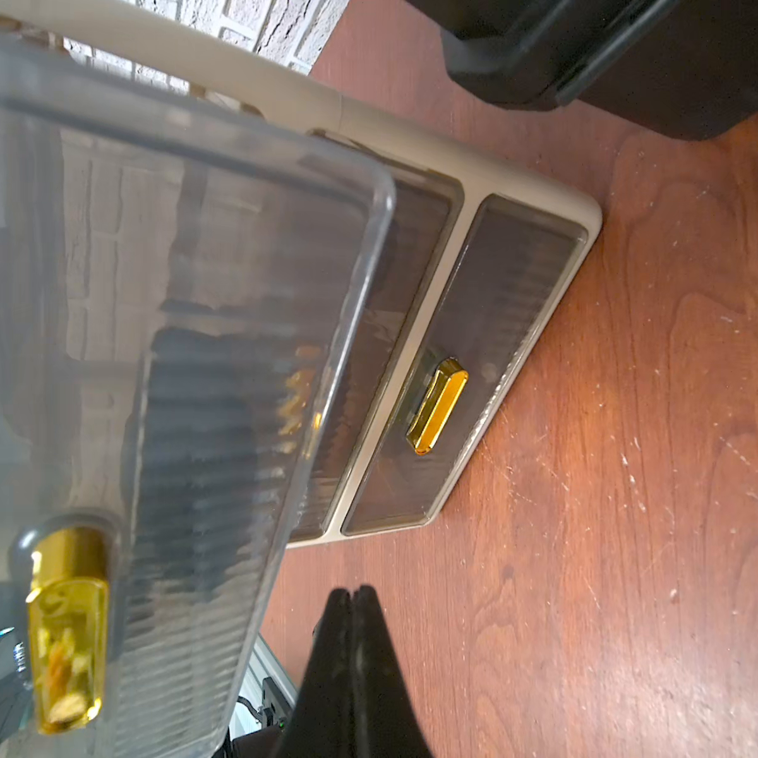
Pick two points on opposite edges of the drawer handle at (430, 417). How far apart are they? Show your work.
Actual span ≈ 4.8 cm
Edges: (415, 450), (457, 362)
Apparent span = sqrt((457 - 415)^2 + (450 - 362)^2) = 98 px
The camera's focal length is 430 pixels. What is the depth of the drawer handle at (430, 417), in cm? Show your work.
Distance from the camera = focal length * actual span / apparent span = 430 * 4.8 / 98 = 21.1 cm
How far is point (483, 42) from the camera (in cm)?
11.0
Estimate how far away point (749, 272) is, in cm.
14.9
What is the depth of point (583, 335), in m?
0.202
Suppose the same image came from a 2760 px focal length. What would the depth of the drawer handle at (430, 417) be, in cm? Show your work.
Distance from the camera = focal length * actual span / apparent span = 2760 * 4.8 / 98 = 135.2 cm
